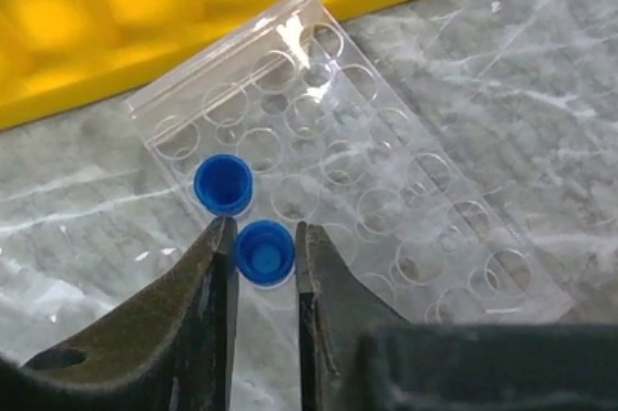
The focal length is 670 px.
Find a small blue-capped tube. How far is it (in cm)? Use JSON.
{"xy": [262, 244], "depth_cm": 13.8}
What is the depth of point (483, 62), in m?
0.258
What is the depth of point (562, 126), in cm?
25.0
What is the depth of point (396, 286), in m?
0.229
